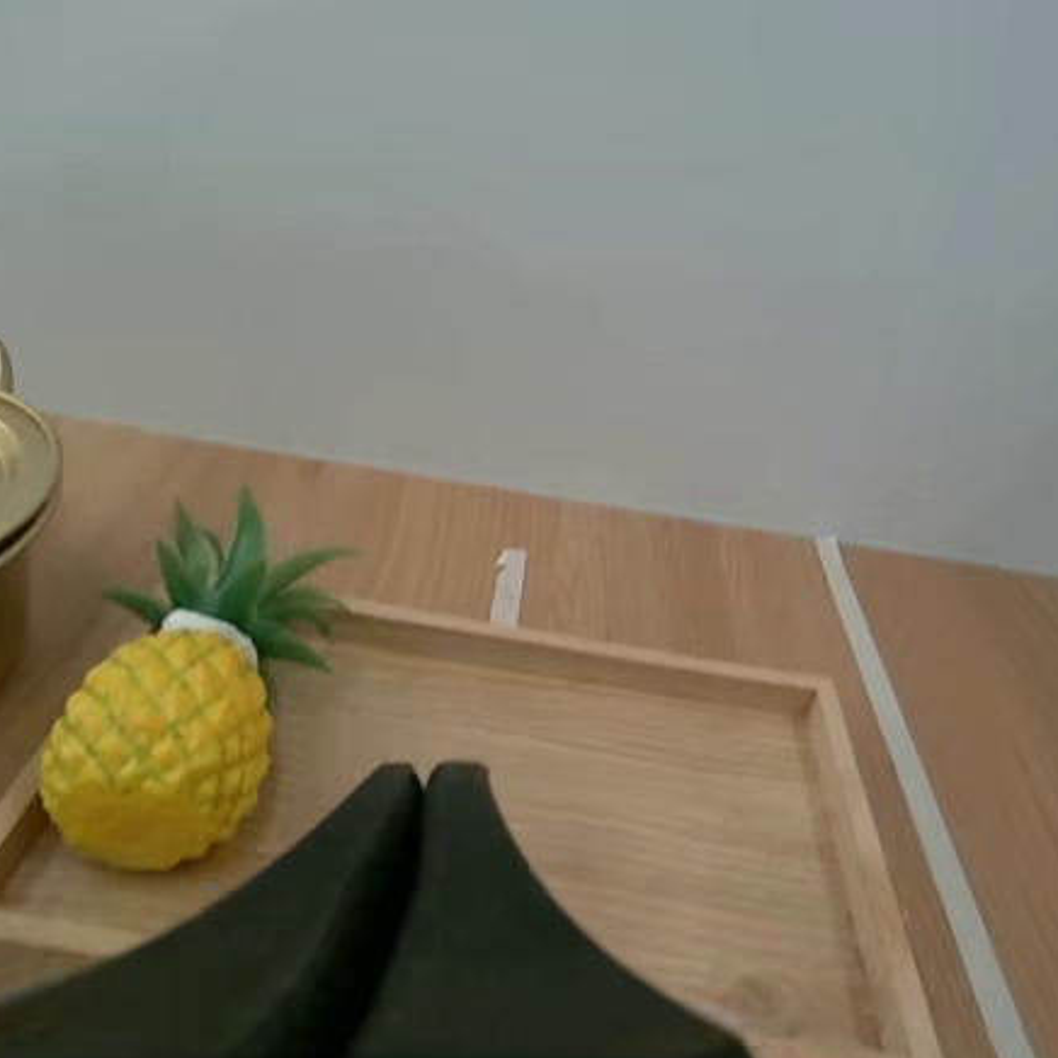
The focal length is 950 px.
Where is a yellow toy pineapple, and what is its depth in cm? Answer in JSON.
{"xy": [154, 765], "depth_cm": 23.8}
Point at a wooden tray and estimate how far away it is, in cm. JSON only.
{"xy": [683, 794], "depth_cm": 32.5}
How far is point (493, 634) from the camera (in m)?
0.361
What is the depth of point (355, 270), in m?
0.448
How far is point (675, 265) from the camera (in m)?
0.437
